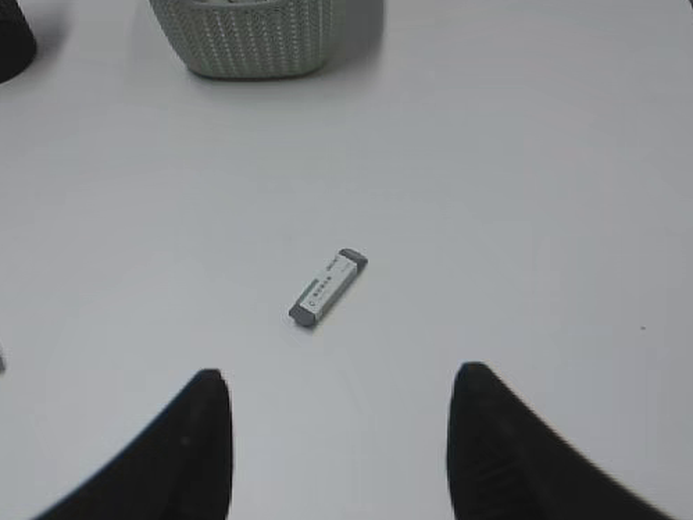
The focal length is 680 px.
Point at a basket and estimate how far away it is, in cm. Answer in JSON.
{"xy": [282, 38], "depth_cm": 49.5}
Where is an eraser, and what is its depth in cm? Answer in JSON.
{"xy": [320, 296], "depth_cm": 40.6}
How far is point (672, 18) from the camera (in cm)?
55.5
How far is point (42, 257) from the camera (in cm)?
44.6
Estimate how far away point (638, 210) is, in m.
0.45
